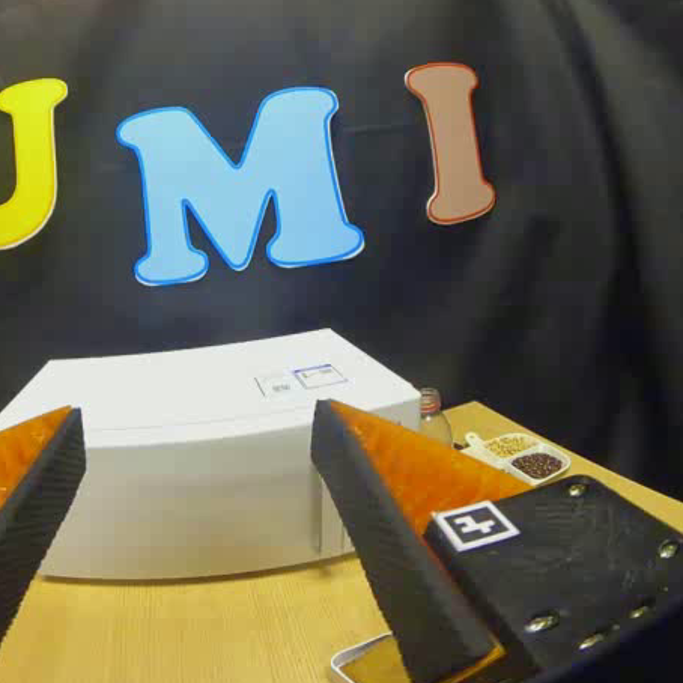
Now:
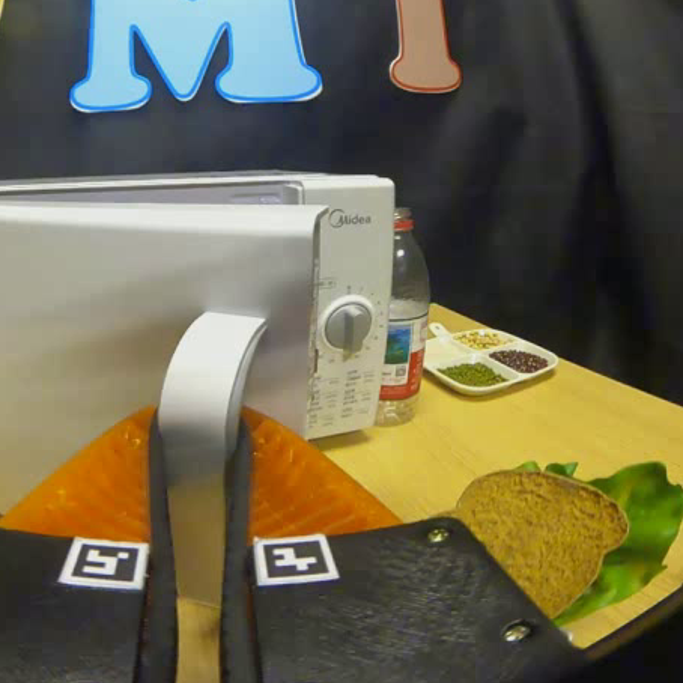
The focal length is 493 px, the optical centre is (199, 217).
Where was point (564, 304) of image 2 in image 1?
[596, 390]
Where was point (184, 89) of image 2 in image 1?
[238, 259]
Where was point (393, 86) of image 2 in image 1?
[430, 223]
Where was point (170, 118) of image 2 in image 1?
[228, 285]
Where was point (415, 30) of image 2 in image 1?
[450, 161]
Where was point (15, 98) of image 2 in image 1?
[83, 270]
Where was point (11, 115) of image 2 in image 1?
[81, 286]
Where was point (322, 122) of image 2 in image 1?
[366, 269]
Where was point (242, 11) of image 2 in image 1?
[285, 174]
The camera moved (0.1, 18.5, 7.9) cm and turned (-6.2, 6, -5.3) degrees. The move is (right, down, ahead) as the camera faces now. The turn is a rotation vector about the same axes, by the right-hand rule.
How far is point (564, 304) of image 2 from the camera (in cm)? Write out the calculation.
In image 1: (596, 390)
Lens distortion: too large to triangulate
Estimated depth ~ 67.3 cm
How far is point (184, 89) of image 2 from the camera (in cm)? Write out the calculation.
In image 1: (238, 259)
Lens distortion: too large to triangulate
Estimated depth ~ 64.4 cm
